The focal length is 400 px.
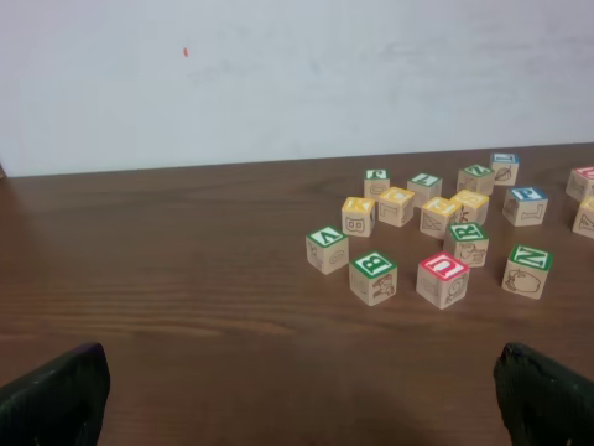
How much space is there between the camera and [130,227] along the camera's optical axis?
489 mm

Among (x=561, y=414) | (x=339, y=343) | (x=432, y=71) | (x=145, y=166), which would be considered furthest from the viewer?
(x=145, y=166)

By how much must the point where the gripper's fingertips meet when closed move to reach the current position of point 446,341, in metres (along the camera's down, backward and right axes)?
(0.055, -0.205, 0.112)

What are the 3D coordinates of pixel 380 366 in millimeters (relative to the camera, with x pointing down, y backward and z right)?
(102, -287, 60)

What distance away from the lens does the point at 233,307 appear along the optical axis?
35.2 centimetres

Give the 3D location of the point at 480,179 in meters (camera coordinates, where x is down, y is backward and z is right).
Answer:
(-0.050, -0.454, 0.209)

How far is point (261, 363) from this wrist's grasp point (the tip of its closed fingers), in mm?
216

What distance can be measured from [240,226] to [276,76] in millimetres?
231

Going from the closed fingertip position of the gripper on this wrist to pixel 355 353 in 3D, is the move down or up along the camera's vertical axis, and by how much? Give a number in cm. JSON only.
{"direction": "down", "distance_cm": 6.3}

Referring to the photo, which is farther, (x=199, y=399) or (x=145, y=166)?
(x=145, y=166)

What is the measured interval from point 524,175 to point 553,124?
128 millimetres

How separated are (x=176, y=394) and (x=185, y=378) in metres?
0.013

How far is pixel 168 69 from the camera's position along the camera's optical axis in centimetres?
56.5

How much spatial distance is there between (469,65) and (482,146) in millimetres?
122

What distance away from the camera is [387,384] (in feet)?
0.897

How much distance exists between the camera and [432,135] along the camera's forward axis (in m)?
0.591

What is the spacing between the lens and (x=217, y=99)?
1.912ft

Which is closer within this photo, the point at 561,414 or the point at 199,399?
the point at 561,414

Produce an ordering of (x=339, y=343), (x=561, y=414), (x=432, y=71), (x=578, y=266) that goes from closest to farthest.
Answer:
1. (x=561, y=414)
2. (x=339, y=343)
3. (x=578, y=266)
4. (x=432, y=71)

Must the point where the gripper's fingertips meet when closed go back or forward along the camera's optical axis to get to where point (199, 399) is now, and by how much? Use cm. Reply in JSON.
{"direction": "forward", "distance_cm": 18.1}

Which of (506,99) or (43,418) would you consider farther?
(506,99)

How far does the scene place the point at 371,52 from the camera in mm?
538

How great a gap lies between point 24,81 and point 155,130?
0.648 feet

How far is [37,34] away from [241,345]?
0.531m

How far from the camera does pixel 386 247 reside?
407 mm

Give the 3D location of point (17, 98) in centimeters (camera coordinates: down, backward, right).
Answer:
(-18.7, -60.0, -41.9)

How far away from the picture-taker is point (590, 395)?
6.6 cm
